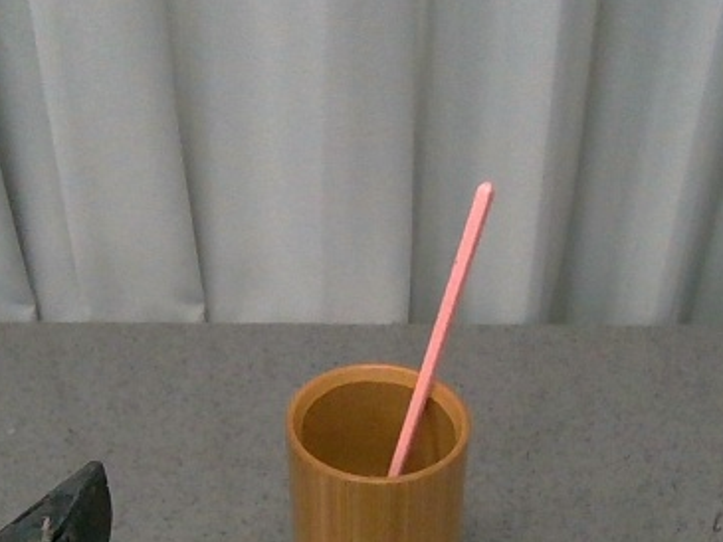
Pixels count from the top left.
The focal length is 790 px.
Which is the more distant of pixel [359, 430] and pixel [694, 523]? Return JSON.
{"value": "pixel [694, 523]"}
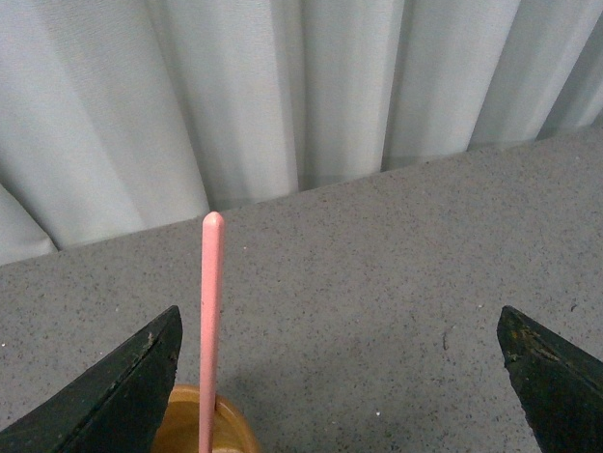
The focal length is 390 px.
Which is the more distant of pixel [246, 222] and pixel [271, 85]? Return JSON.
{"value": "pixel [246, 222]"}
